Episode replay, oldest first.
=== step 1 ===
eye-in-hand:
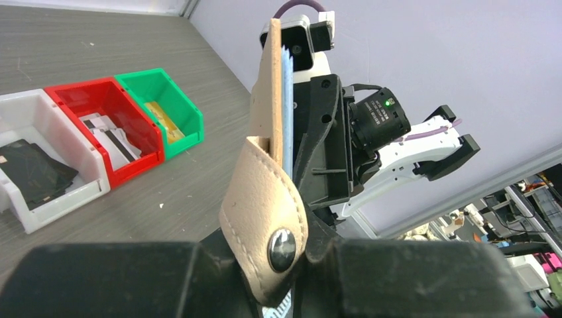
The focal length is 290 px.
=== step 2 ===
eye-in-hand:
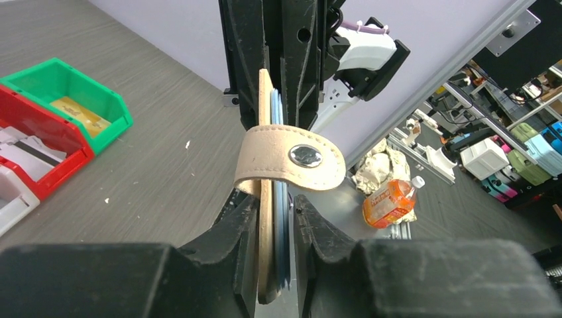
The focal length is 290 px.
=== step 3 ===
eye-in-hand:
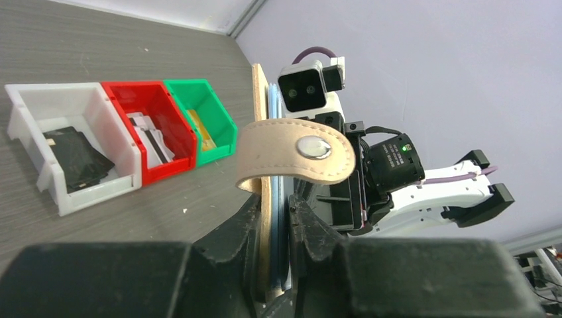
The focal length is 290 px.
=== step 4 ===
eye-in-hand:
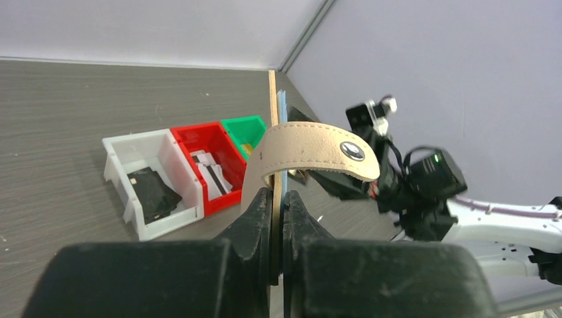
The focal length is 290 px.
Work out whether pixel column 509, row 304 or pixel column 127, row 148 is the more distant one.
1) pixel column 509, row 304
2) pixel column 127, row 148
1)
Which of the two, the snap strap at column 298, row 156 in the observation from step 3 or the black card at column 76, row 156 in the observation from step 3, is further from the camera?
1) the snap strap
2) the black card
2)
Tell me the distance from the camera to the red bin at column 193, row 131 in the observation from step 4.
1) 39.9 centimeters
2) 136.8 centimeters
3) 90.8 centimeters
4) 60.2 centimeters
4)
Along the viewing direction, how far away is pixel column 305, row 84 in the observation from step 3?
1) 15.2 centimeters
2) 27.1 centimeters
2)
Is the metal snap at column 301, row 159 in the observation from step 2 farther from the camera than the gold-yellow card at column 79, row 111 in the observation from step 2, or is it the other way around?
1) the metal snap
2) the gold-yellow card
2)
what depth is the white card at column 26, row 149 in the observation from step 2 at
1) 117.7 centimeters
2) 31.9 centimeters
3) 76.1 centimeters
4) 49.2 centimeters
4)
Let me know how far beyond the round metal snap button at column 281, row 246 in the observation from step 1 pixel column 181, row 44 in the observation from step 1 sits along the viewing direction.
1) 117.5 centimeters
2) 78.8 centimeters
2)
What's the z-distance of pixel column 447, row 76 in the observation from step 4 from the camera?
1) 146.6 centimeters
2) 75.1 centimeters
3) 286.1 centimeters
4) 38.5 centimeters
2)
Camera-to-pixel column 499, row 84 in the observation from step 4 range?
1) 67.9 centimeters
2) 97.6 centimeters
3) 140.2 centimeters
1)
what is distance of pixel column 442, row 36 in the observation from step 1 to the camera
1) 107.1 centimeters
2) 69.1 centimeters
2)
